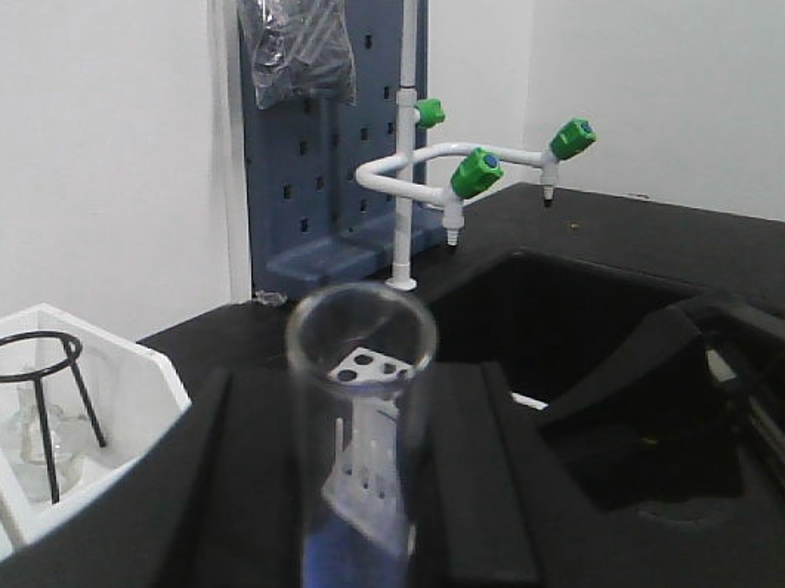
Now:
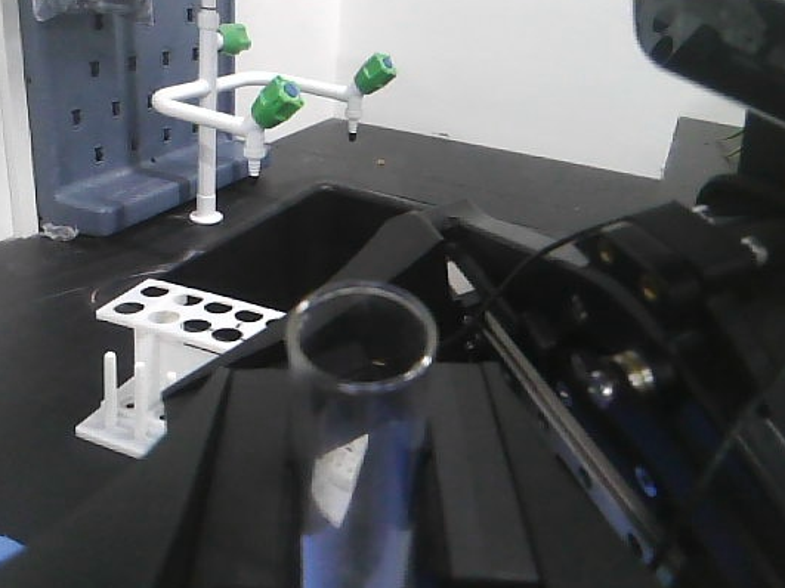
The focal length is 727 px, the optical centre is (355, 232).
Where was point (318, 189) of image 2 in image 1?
[510, 256]
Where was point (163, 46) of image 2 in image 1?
[362, 123]
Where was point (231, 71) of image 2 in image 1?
[424, 144]
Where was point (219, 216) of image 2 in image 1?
[413, 283]
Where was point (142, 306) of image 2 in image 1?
[355, 374]
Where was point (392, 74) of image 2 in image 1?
[591, 139]
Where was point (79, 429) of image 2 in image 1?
hidden
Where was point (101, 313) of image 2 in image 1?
hidden
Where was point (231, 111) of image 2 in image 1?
[423, 181]
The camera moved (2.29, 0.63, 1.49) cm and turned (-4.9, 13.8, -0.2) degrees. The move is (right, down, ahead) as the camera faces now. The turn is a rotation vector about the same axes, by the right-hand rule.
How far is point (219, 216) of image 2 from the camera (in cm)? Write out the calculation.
Same point in image 1: (413, 283)
Lens distortion: small
Without the rotation = (413, 283) rotated by (4.9, -13.8, 0.2) degrees = (237, 221)
Shift in x = 237 - 219 = 18 px
Pixels from centre = 237 - 355 = -118 px
Depth = (focal length * move right - pixels from centre * move ahead) / shift = (727 * 2.29 - (-118) * 1.49) / 18 = (1664.83 - (-175.82)) / 18 = 1840.65 / 18 = 102.3 cm
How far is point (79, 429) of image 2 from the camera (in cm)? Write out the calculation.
Same point in image 1: hidden, so can't triangulate
Depth ≈ 57.8 cm
